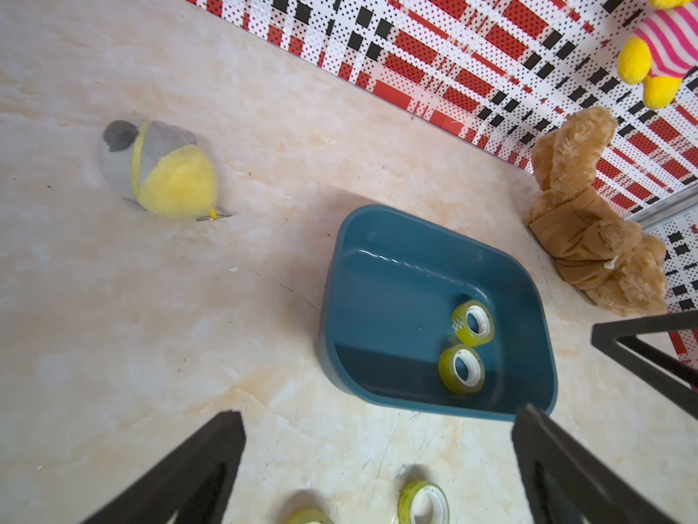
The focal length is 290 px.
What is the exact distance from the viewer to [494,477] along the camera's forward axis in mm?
283

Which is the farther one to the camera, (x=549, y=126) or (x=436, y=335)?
(x=549, y=126)

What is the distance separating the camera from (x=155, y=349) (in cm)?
22.9

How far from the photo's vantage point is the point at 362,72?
1.567 feet

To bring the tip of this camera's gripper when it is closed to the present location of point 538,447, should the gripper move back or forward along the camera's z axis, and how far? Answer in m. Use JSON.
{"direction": "back", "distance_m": 0.018}

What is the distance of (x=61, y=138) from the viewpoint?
0.265 metres

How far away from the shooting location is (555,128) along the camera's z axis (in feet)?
1.716

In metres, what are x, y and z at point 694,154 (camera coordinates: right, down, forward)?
(0.691, -0.201, 0.518)

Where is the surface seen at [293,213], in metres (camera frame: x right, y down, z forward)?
(-0.056, -0.048, 0.317)

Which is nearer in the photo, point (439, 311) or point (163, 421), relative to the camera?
point (163, 421)

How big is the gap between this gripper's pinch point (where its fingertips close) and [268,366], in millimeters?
175

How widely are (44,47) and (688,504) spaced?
0.899 m

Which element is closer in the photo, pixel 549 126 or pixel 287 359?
pixel 287 359

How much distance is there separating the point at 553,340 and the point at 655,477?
0.709ft

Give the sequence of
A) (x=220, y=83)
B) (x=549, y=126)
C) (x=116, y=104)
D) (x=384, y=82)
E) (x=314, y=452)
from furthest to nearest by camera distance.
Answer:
(x=549, y=126)
(x=384, y=82)
(x=220, y=83)
(x=116, y=104)
(x=314, y=452)

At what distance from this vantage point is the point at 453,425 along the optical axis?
0.288 metres

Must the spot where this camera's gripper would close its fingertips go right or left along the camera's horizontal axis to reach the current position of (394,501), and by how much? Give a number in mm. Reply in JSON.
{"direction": "right", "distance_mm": 29}

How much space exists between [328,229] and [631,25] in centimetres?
50.5

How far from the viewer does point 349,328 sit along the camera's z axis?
28.6cm

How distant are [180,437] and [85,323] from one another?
9.8cm

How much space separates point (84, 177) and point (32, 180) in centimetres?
2.9

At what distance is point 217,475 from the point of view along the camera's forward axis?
0.093 meters

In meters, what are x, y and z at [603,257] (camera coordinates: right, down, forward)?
(0.366, -0.006, 0.389)

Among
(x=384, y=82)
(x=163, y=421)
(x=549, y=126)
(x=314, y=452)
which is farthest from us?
(x=549, y=126)

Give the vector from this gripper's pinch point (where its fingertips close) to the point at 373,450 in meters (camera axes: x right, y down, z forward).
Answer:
(0.013, 0.103, 0.159)

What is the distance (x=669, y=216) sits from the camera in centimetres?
61.1

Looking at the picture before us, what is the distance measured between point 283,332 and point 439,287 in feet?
0.615
